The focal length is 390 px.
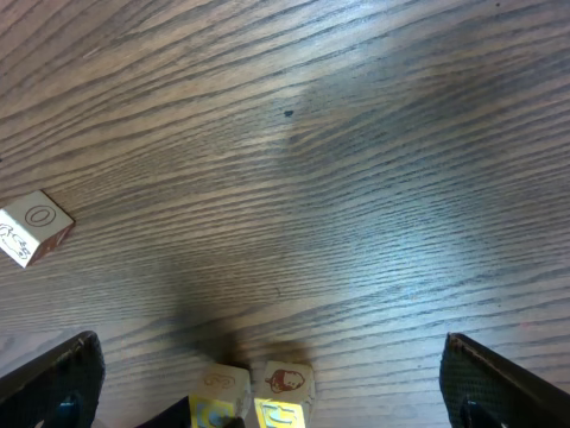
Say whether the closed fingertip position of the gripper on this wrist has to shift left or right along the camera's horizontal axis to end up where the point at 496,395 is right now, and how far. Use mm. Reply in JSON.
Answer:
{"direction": "right", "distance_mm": 44}

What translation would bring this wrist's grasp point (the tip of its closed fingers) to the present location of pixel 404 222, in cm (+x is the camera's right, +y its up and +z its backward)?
(6.1, 3.0, -9.3)

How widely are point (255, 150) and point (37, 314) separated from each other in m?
0.250

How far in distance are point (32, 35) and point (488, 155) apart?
0.759ft

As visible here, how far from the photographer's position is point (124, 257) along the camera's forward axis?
25.0 centimetres

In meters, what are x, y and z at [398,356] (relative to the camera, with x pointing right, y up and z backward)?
(0.065, -0.082, -0.224)

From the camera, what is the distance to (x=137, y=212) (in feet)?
0.753

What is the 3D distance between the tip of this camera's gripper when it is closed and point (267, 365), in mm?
167

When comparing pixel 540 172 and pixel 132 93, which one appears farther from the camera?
pixel 132 93

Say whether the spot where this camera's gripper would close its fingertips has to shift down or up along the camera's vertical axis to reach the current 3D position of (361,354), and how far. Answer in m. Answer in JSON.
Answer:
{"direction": "down", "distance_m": 0.049}

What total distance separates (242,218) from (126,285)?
111 mm

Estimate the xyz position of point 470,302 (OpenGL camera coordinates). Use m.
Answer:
(0.093, -0.044, -0.197)

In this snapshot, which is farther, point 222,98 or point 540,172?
point 222,98

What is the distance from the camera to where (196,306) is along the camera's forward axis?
251 millimetres

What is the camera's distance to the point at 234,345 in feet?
0.846

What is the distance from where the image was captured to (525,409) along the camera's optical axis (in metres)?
0.066

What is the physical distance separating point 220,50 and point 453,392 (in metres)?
0.159

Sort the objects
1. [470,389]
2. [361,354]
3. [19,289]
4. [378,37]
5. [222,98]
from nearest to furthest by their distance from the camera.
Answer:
[470,389], [378,37], [222,98], [361,354], [19,289]

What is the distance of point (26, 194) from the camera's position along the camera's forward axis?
0.249m

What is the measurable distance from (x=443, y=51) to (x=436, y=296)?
117 millimetres

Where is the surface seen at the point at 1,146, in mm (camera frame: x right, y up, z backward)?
(-181, 43, -237)

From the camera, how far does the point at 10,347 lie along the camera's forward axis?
0.345 metres

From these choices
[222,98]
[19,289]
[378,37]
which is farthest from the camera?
[19,289]

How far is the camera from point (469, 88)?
15.5 cm

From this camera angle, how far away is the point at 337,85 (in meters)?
0.168

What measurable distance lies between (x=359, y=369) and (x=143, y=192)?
16.8cm

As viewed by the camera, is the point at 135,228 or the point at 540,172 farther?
the point at 135,228
